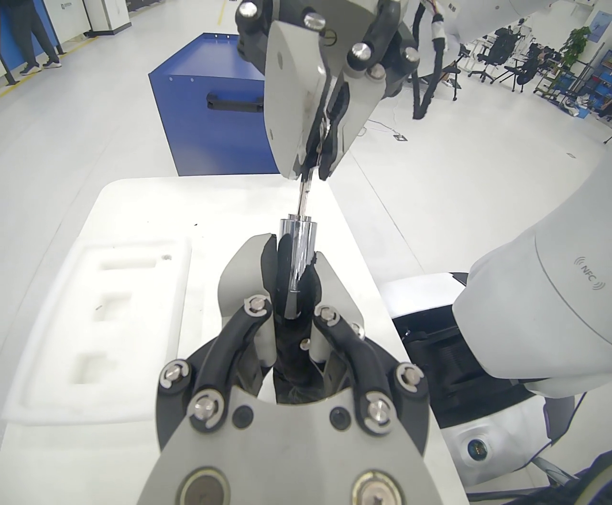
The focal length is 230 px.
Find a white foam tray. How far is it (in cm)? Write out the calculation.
Position in the image: (105, 334)
Opposite edges: (74, 424), (139, 242)
Apparent size = √((139 - 74)² + (424 - 242)²) = 193 px
Actual size ≈ 29.4 cm
Distance from the camera = focal length × actual size / apparent size = 230 × 29.4 / 193 = 35.0 cm
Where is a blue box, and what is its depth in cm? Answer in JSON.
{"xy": [209, 95], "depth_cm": 53.7}
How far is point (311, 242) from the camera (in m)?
0.117
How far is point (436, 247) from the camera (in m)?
1.425
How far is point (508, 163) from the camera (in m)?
2.275
